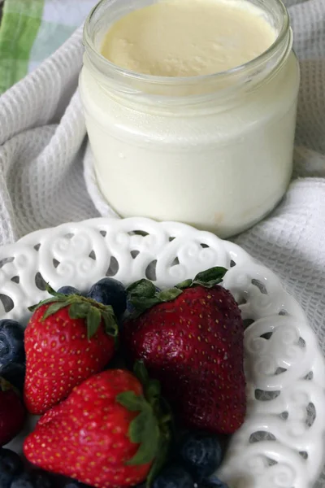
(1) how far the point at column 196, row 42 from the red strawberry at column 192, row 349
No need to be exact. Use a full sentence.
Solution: The distance from the point at column 196, row 42 to the red strawberry at column 192, row 349 is 5 inches.
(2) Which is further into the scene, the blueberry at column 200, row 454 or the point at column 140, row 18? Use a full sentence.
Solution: Comparing the point at column 140, row 18 and the blueberry at column 200, row 454, the more distant object is the point at column 140, row 18.
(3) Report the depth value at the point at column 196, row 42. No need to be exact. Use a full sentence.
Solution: The z-distance from the camera to the point at column 196, row 42 is 13 inches.
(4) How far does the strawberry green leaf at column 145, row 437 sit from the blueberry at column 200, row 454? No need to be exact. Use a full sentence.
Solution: The actual distance between the blueberry at column 200, row 454 and the strawberry green leaf at column 145, row 437 is close to 1 inch.
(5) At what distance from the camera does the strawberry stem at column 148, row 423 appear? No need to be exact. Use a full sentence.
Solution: The scene depth at the strawberry stem at column 148, row 423 is 10 inches.
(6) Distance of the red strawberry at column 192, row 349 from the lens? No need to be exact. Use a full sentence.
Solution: From the viewpoint of this photo, the red strawberry at column 192, row 349 is 11 inches away.
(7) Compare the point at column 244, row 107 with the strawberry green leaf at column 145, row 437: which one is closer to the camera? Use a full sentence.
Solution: Of the point at column 244, row 107 and the strawberry green leaf at column 145, row 437, nearest the camera position is the strawberry green leaf at column 145, row 437.
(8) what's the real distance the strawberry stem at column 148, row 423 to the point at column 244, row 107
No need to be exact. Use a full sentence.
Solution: The segment joining the strawberry stem at column 148, row 423 and the point at column 244, row 107 has a length of 5 inches.
